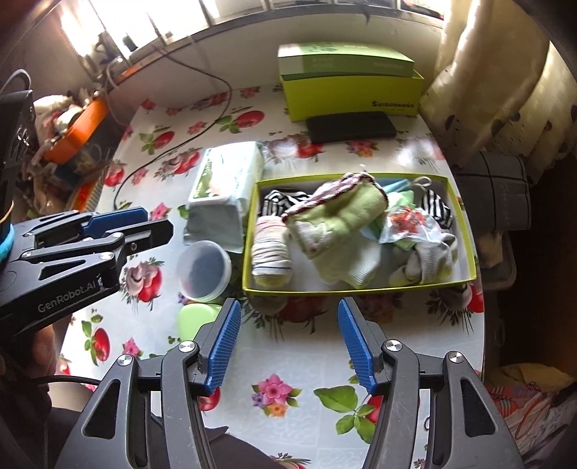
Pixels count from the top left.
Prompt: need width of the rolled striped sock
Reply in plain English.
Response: The span of the rolled striped sock from edge to edge is 1.6 inches.

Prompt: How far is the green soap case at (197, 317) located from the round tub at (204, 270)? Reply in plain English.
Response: The segment joining the green soap case and the round tub has a length of 2.1 inches.

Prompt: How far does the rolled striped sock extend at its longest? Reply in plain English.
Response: The longest measurement of the rolled striped sock is around 3.3 inches.

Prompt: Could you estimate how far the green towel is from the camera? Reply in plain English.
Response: The image puts the green towel at a depth of 8.4 inches.

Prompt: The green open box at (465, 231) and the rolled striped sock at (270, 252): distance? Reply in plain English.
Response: A straight line from the green open box to the rolled striped sock would be 9.8 inches long.

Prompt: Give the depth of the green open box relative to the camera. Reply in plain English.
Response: The distance between the lens and the green open box is 8.6 inches.

